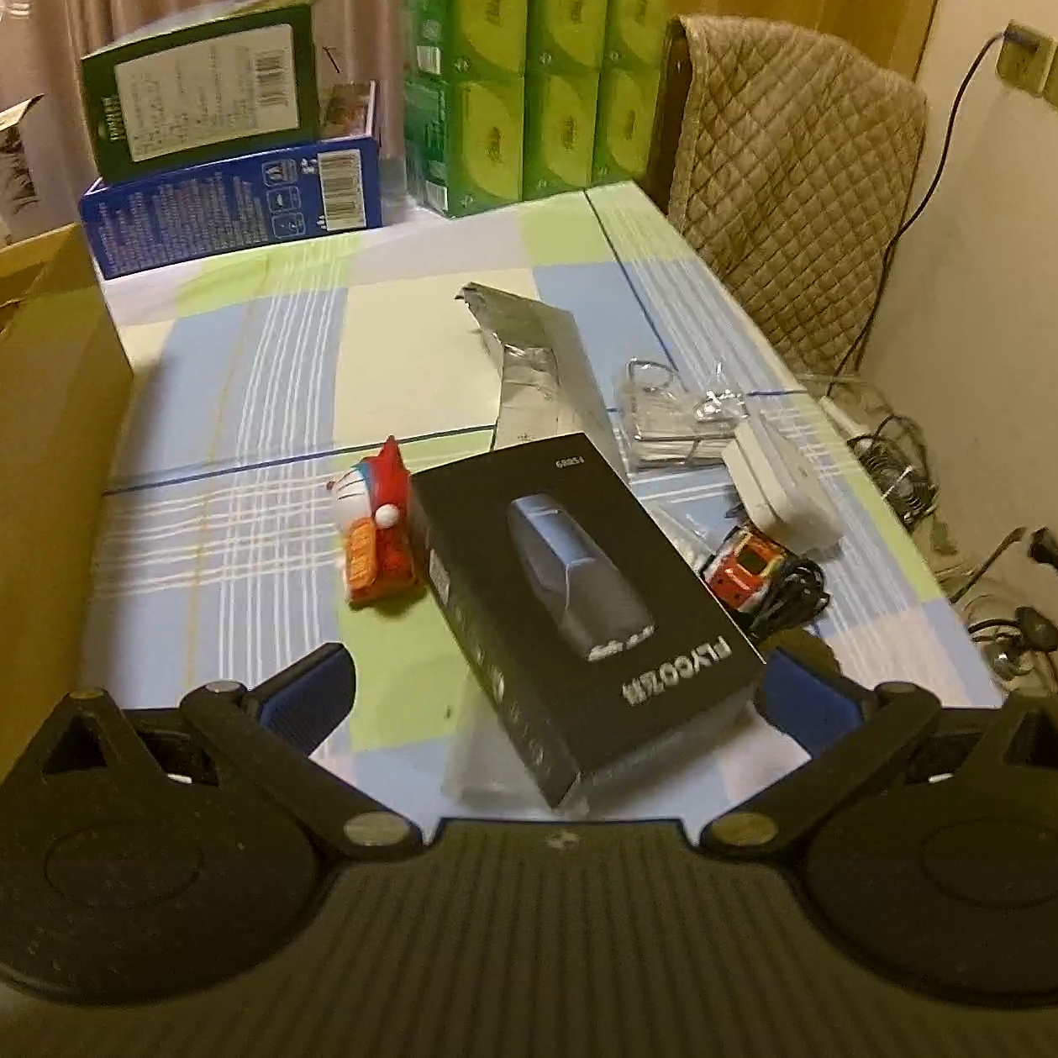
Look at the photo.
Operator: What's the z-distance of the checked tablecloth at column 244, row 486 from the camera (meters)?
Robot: 0.324 m from the camera.
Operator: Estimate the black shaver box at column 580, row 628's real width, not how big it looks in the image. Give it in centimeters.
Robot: Somewhere near 8.5 cm.
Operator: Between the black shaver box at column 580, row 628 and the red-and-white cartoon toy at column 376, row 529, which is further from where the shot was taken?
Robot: The red-and-white cartoon toy, it's more distant.
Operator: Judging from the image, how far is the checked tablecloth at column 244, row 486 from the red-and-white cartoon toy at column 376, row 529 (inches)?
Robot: Best guess: 4.7 in.
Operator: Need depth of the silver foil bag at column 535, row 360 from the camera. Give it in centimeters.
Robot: About 32.2 cm.
